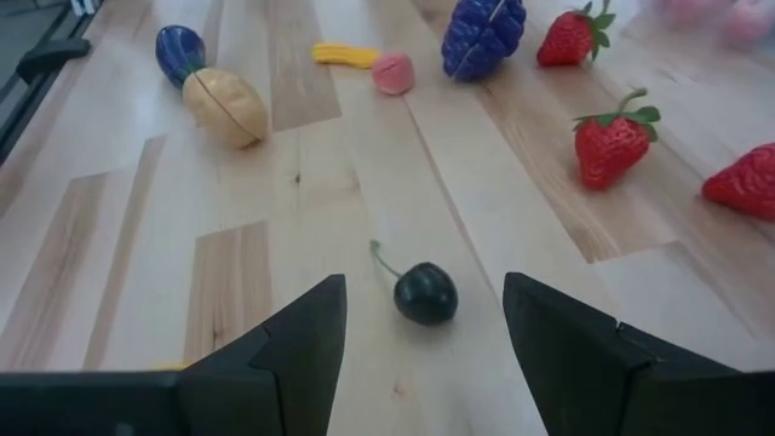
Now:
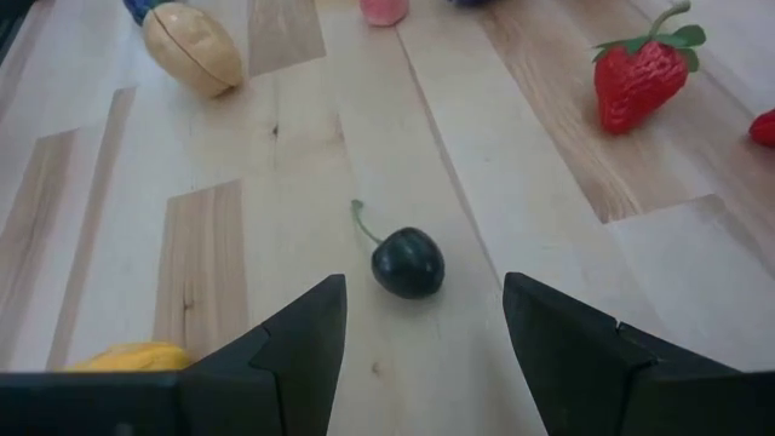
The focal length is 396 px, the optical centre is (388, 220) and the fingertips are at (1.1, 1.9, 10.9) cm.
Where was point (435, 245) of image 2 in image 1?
[450, 278]
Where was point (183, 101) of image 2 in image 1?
[211, 150]
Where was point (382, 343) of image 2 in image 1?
[403, 366]
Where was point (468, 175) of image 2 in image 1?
[471, 220]
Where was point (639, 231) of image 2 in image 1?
[620, 270]
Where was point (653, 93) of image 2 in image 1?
[623, 157]
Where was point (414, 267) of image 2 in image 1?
[431, 296]
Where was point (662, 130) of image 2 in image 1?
[633, 186]
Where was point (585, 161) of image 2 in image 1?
[571, 211]
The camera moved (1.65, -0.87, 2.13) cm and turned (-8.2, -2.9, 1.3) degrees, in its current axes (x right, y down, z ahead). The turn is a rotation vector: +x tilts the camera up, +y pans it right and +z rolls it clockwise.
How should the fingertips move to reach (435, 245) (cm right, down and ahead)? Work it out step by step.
Same point in image 1: (450, 278)
Lens distortion: small
With the camera's turn undone = (450, 278) rotated by (8.2, 2.9, -1.3) degrees = (471, 220)
Shift in x = 471 - 435 = 36 px
Pixels from centre = 471 - 388 = 83 px
Depth = (focal length * move right - pixels from centre * move ahead) / shift = (396 * 1.65 - 83 * 2.13) / 36 = (653.4 - 176.79) / 36 = 476.61 / 36 = 13.2 cm
Right of the camera = (x - centre x) * depth / focal length = (435 - 388) * 13.2 / 396 = 1.6 cm
Down from the camera = (y - centre y) * depth / focal length = (245 - 220) * 13.2 / 396 = 0.8 cm
Offset = (right, down, depth) - fingertips = (1.6, 0.8, 13.2) - (1.1, 1.9, 10.9) = (0.5, -1.1, 2.3) cm
Between the fingers? no
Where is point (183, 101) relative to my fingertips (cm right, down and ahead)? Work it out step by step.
Same point in image 1: (211, 150)
Lens distortion: small
With the camera's turn undone = (211, 150) rotated by (8.2, 2.9, -1.3) degrees = (227, 96)
Shift in x = 227 - 183 = 44 px
Pixels from centre = 227 - 388 = -161 px
Depth = (focal length * move right - pixels from centre * move ahead) / shift = (396 * 1.65 - (-161) * 2.13) / 44 = (653.4 - (-342.93)) / 44 = 996.33 / 44 = 22.6 cm
Right of the camera = (x - centre x) * depth / focal length = (183 - 388) * 22.6 / 396 = -11.7 cm
Down from the camera = (y - centre y) * depth / focal length = (101 - 220) * 22.6 / 396 = -6.8 cm
Offset = (right, down, depth) - fingertips = (-11.7, -6.8, 22.6) - (1.1, 1.9, 10.9) = (-12.8, -8.7, 11.7) cm
Between the fingers? no
